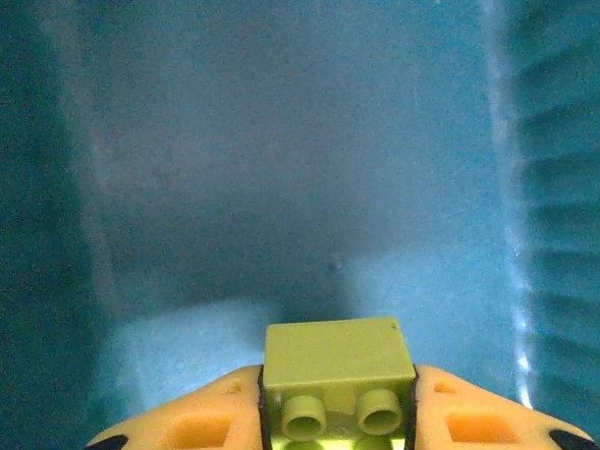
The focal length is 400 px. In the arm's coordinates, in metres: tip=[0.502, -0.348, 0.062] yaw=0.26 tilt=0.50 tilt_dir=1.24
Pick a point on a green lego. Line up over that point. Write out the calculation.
Green lego: pixel (338, 377)
Where the gripper would land: (337, 390)
Error right in the image: about -0.003 m
Error up in the image: about 0.008 m
Image right, in the arm's axes = (cos(yaw), sin(yaw)) = (cos(0.26), sin(0.26)) = (0.966, 0.257)
Image up, in the arm's axes = (-sin(yaw), cos(yaw)) = (-0.257, 0.966)
Move = error right * image right + error up * image up = -0.003 * (0.966, 0.257) + 0.008 * (-0.257, 0.966) = (-0.005, 0.007) m
Target = tip + move = (0.502, -0.348) + (-0.005, 0.007) = (0.497, -0.341) m
Length of the move = sqrt((-0.005)^2 + 0.007^2) = 0.009 m
Lined up to begin with (within 0.02 m)? 0.009 < 0.02, so yes
